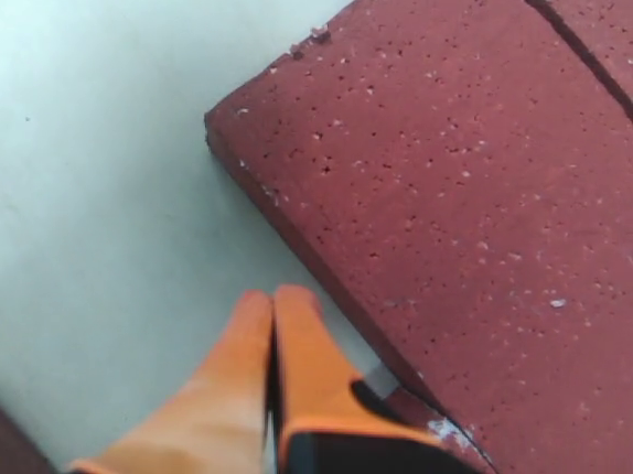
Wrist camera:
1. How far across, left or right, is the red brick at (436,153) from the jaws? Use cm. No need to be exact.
Right: 5 cm
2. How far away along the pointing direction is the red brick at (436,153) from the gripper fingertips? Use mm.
75 mm
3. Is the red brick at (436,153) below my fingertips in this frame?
No
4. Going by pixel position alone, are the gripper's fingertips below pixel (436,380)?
No
